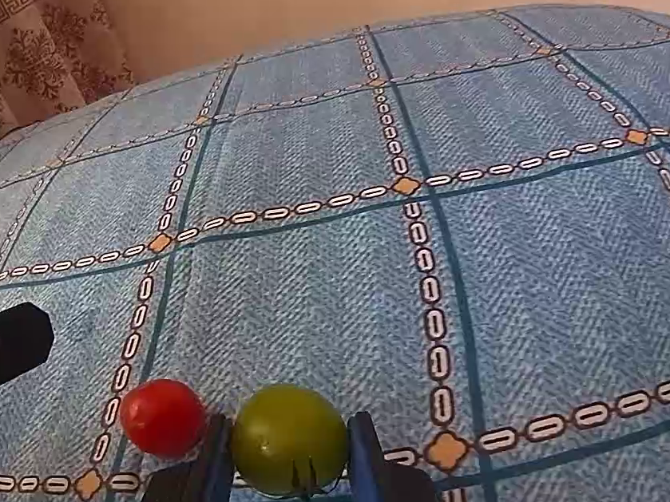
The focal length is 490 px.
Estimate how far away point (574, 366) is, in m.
0.14
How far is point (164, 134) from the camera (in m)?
0.34
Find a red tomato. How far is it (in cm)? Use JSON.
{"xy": [164, 418], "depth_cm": 15.2}
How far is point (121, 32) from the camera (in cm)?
97.4
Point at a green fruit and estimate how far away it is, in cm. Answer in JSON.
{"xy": [287, 436], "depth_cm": 10.9}
